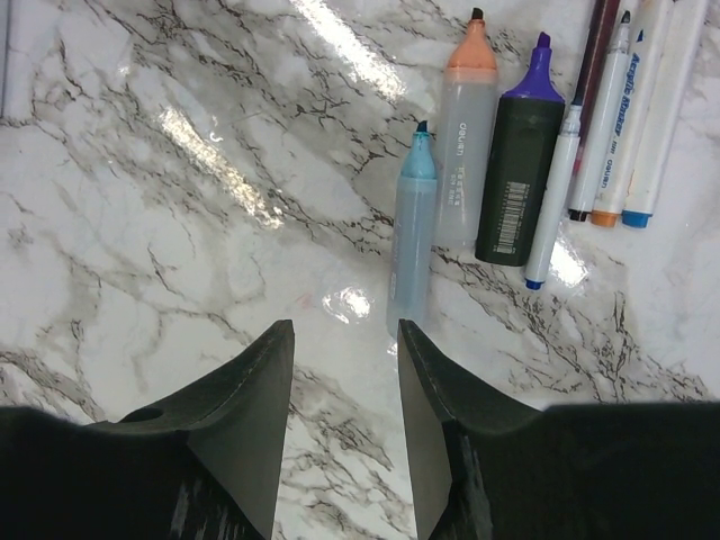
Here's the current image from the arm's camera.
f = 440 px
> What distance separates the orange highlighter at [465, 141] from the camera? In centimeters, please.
19.3 centimetres
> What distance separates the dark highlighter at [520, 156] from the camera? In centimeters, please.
19.1 centimetres
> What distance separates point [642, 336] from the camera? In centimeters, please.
21.6 centimetres
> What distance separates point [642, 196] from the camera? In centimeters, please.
19.0 centimetres
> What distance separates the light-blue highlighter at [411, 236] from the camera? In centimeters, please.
20.1 centimetres
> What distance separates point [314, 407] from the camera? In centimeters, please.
25.2 centimetres
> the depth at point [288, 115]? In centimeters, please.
21.5 centimetres
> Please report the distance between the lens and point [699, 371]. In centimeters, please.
21.6 centimetres
